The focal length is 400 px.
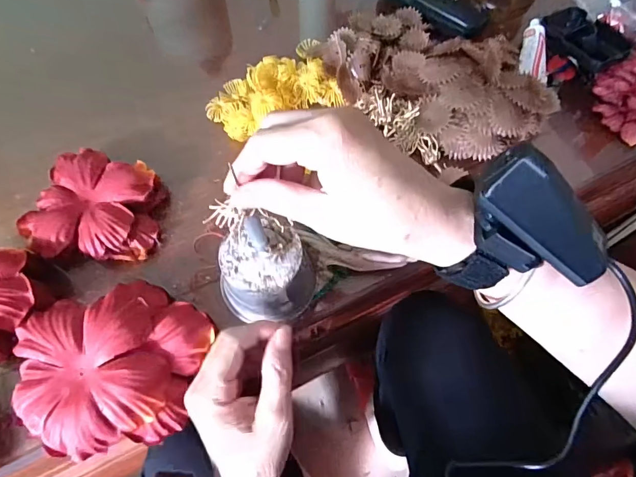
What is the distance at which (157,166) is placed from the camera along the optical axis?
26.36 inches

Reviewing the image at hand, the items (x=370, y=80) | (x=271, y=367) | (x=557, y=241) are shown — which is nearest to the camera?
(x=557, y=241)

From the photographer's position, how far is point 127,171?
0.40 m

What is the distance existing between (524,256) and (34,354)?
14.12 inches

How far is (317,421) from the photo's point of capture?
0.82 m

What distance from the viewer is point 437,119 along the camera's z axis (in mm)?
443

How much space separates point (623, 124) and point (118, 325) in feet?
1.88

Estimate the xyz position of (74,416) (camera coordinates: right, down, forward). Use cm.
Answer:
(-18.5, 13.6, 30.8)

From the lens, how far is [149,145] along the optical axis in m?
0.66

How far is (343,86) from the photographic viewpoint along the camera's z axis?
0.46 metres

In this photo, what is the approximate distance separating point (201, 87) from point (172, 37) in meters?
0.09

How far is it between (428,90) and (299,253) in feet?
0.86

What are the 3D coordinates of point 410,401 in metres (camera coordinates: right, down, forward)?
(0.101, 0.177, 0.438)

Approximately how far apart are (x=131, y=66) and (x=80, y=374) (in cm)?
51.9

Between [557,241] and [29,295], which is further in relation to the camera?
[29,295]

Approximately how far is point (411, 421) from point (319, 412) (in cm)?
43.2

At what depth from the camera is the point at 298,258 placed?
0.33m

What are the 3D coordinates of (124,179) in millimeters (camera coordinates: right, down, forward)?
(-193, -59, 404)

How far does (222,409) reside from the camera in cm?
26.2

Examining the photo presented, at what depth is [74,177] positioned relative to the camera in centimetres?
40.3

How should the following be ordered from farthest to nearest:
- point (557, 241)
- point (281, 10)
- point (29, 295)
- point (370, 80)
point (281, 10)
point (370, 80)
point (29, 295)
point (557, 241)

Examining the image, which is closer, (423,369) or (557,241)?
(557,241)
